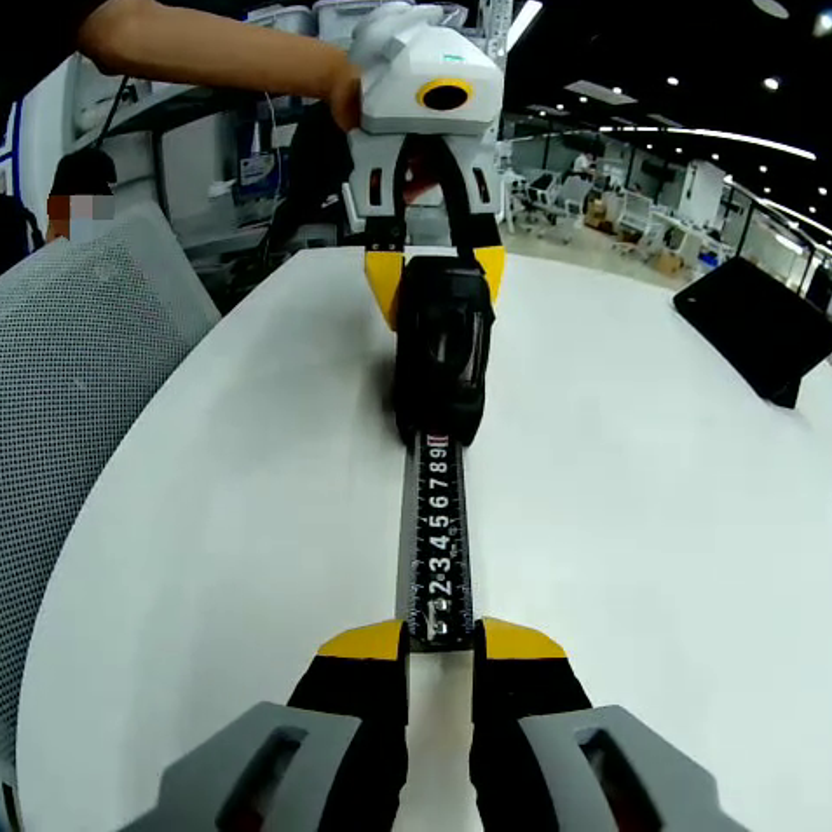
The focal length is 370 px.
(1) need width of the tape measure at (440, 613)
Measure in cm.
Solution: 2.5 cm
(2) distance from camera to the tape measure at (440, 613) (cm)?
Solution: 12.2 cm
